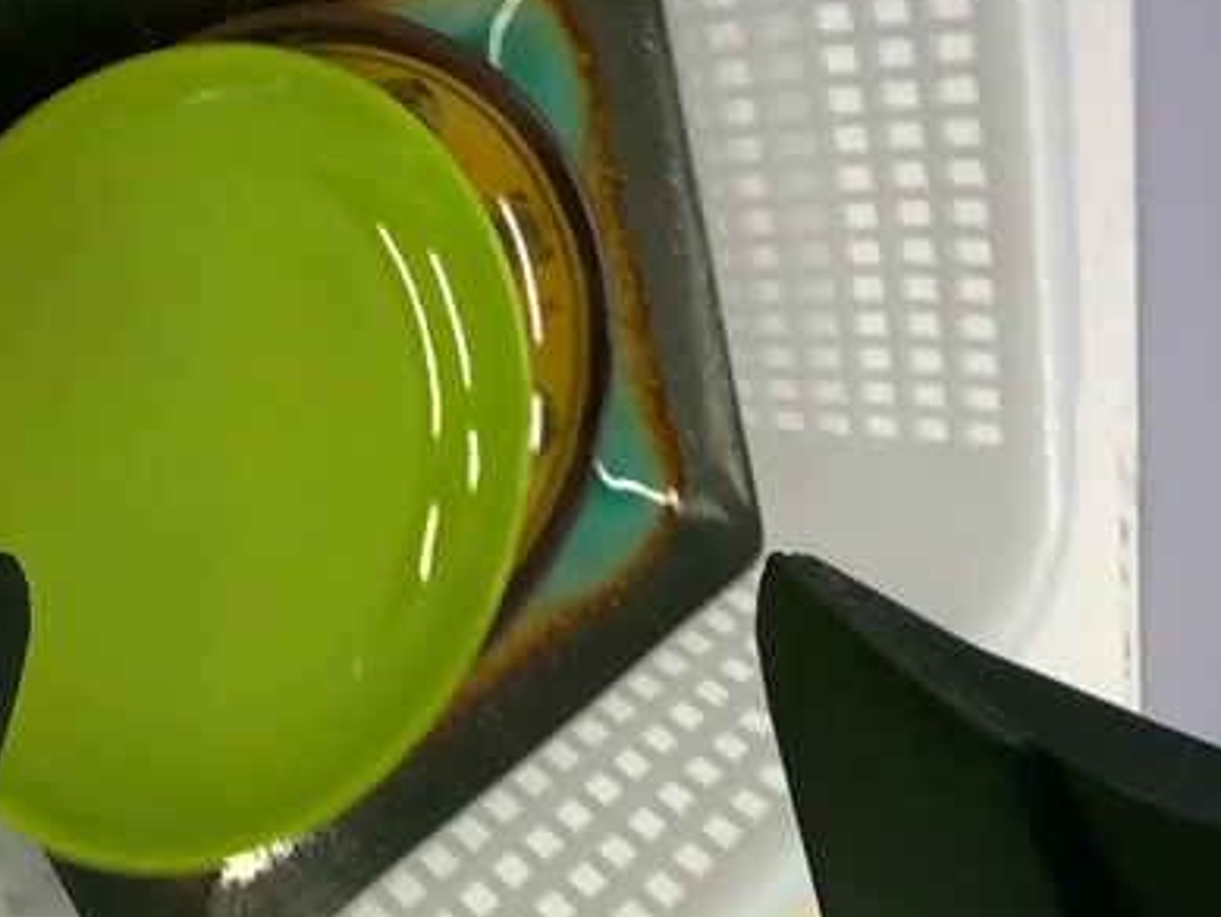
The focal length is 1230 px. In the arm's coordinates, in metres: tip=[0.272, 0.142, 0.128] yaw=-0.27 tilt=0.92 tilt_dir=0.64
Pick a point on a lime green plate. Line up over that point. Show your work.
Lime green plate: pixel (199, 365)
Spot straight below the gripper: (126, 475)
Gap right in the picture ≈ 0.015 m
Gap up in the picture ≈ 0.018 m
Picture right, in the arm's axes = (cos(yaw), sin(yaw)) = (cos(-0.27), sin(-0.27)) = (0.964, -0.267)
Picture up, in the arm's axes = (-sin(yaw), cos(yaw)) = (0.267, 0.964)
Move = gap right · picture right + gap up · picture up = 0.015 · (0.964, -0.267) + 0.018 · (0.267, 0.964) = (0.019, 0.013) m
Target = tip + move = (0.272, 0.142) + (0.019, 0.013) = (0.291, 0.155) m
Length of the move = √(0.019² + 0.013²) = 0.023 m
Lined up before moving (within 0.02 m)? 0.023 ≥ 0.02, so no
